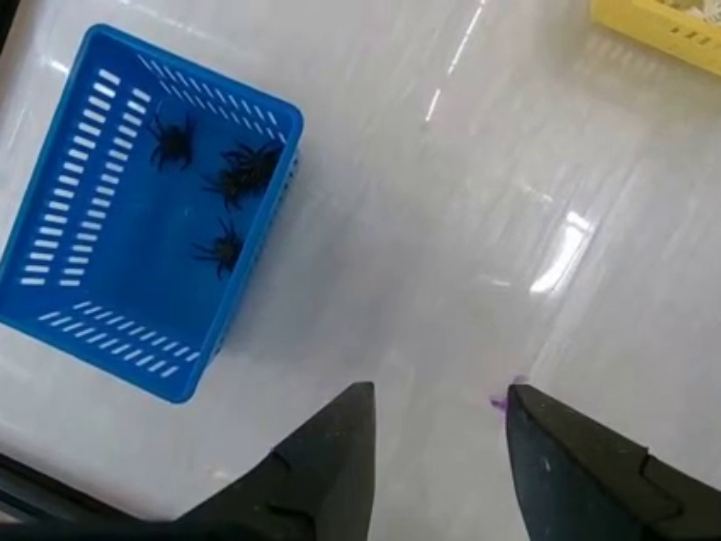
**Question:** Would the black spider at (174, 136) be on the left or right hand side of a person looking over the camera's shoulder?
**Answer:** left

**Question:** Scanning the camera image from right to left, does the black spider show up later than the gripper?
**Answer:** yes

